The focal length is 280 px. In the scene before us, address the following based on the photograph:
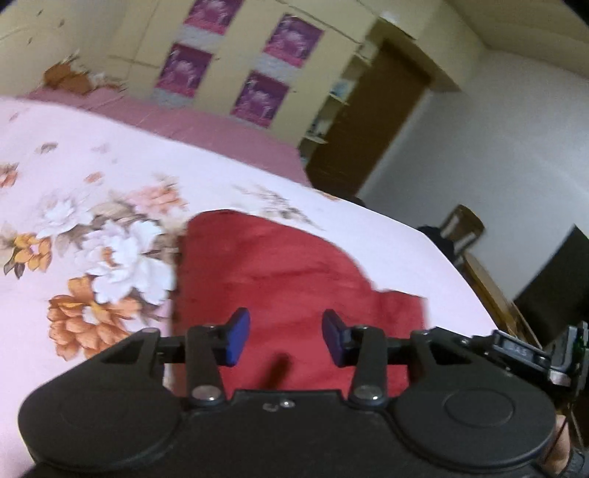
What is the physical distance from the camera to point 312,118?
2436 mm

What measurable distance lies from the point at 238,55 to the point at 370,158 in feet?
6.751

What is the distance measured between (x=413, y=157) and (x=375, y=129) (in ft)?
1.853

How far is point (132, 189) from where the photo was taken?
341 millimetres

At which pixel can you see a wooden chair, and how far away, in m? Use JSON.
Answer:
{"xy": [464, 224], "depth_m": 2.086}

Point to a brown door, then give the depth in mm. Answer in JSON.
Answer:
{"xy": [372, 125], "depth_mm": 2955}

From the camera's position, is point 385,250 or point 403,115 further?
point 403,115

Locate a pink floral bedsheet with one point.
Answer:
(92,228)

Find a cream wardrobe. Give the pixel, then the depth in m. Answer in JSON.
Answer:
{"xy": [236, 63], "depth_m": 1.961}

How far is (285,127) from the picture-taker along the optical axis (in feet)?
8.058

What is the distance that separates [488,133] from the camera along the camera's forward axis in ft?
6.416

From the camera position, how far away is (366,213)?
75.2cm

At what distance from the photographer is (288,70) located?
2082mm

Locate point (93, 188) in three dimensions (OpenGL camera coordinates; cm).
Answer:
(-26.2, 8.3, -29.4)

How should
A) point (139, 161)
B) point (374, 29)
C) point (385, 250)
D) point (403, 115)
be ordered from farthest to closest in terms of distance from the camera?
point (403, 115)
point (374, 29)
point (385, 250)
point (139, 161)

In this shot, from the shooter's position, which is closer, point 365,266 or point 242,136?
point 365,266

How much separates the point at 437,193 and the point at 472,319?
7.628 ft

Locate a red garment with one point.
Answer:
(280,279)

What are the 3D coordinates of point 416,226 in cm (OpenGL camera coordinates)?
(135.4, 24.4, -267.7)

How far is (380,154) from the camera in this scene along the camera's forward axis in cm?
323.0

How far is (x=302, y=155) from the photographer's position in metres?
3.020

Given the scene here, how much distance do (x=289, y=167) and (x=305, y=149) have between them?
146.2 centimetres
